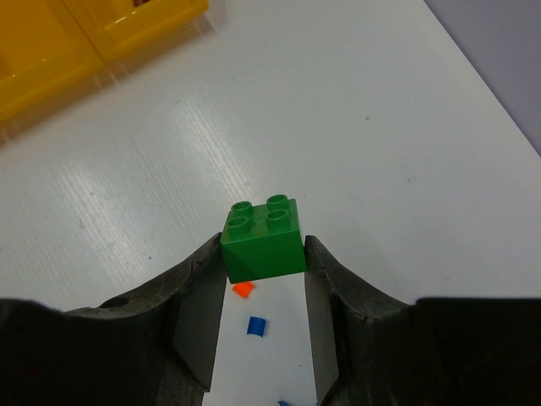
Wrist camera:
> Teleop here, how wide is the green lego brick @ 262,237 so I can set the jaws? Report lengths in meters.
About 0.031 meters.
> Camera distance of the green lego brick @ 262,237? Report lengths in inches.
About 4.9 inches.
